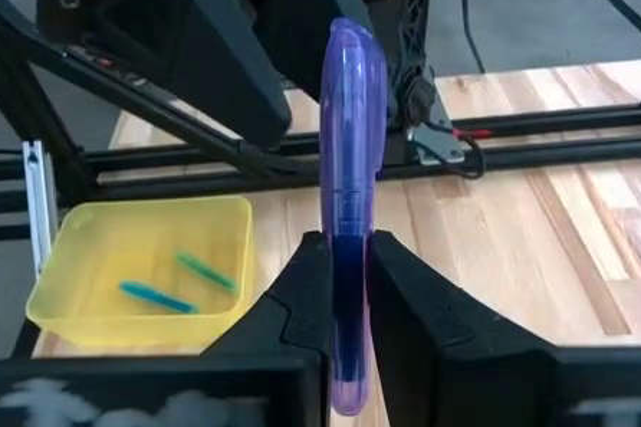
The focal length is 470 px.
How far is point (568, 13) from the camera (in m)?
2.320
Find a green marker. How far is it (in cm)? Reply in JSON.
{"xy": [194, 265], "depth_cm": 47.8}
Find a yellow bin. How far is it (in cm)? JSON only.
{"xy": [121, 239], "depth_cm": 49.8}
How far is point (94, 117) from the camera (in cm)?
202.1
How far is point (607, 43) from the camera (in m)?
2.117
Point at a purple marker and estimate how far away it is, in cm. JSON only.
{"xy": [354, 78], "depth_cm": 9.4}
